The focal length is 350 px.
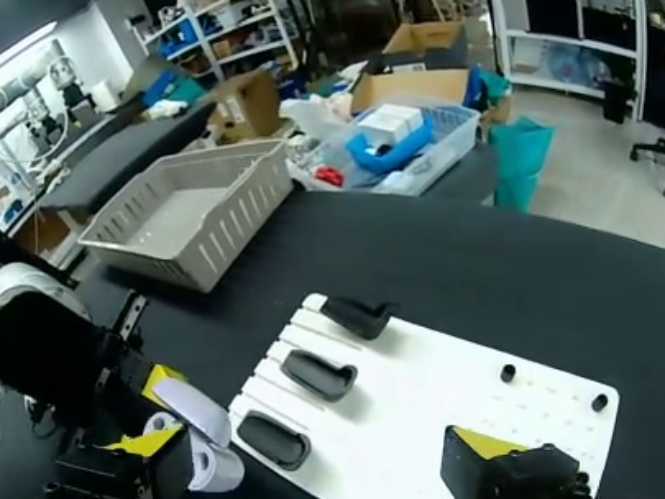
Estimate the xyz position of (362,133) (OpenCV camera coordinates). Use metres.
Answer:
(0.066, -0.259, 0.739)

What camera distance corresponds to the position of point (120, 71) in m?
3.609

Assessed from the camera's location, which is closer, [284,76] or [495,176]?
[495,176]

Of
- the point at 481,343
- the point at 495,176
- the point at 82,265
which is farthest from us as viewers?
the point at 82,265

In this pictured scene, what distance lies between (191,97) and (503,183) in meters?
2.777

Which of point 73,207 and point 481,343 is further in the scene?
point 73,207

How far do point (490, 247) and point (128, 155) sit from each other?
1.360 metres

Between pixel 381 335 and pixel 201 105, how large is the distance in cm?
140.1

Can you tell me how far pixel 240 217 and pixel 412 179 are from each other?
0.329 m

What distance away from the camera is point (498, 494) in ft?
0.191

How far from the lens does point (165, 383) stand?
13.3 centimetres

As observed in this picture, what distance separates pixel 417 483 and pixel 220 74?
4359 mm

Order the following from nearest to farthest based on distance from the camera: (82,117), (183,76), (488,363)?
1. (488,363)
2. (82,117)
3. (183,76)

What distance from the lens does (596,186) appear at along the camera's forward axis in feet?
4.698

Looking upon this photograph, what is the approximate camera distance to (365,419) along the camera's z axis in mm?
232

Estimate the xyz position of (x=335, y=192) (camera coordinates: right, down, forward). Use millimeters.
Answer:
(5, -80, 485)

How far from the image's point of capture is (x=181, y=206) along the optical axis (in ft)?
2.013

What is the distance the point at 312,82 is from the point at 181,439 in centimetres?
360.5

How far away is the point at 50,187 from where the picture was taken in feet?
5.085

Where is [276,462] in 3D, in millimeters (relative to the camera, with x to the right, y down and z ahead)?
(-37, 141, 197)

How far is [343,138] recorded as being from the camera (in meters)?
0.743

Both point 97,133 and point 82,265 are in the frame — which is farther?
point 97,133

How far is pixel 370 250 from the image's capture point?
1.235ft
